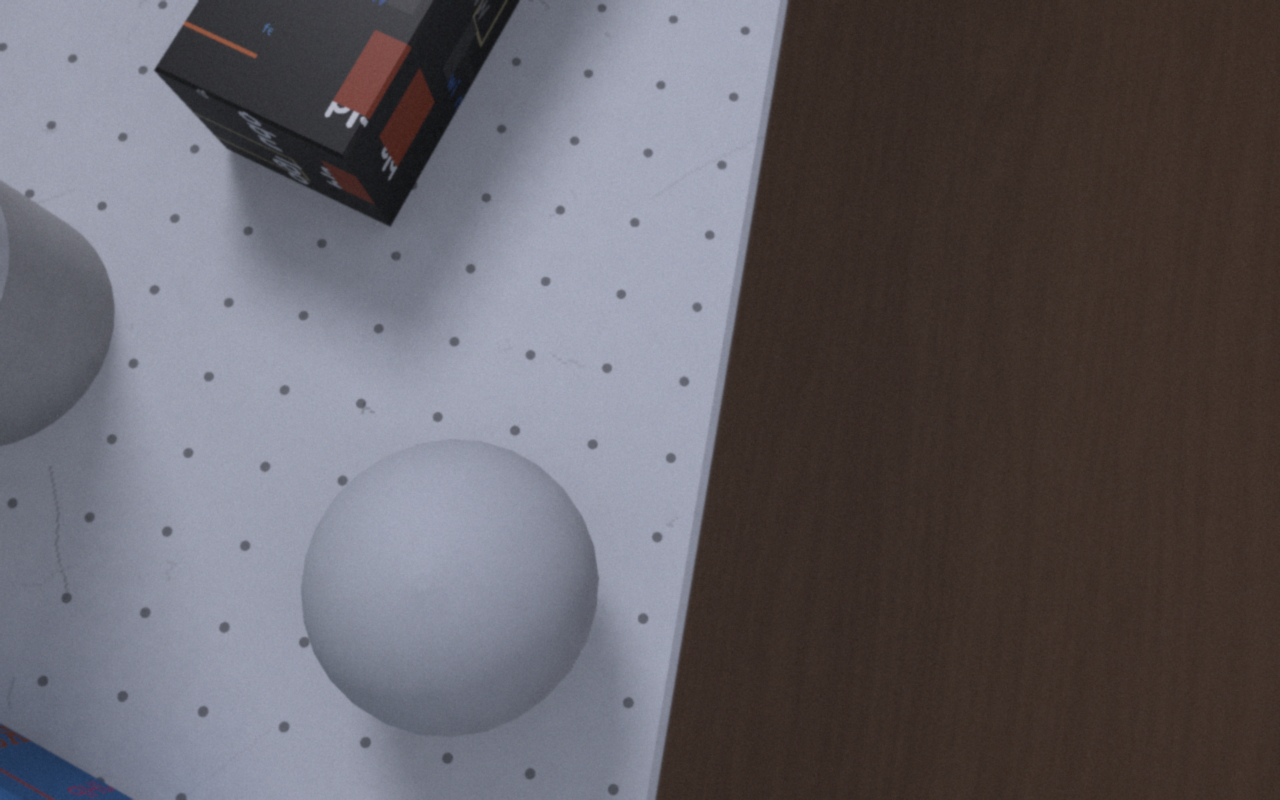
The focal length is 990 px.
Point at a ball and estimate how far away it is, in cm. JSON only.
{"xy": [449, 588], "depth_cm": 16.7}
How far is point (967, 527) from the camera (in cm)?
110.9
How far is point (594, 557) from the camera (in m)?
0.19
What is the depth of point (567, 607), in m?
0.18
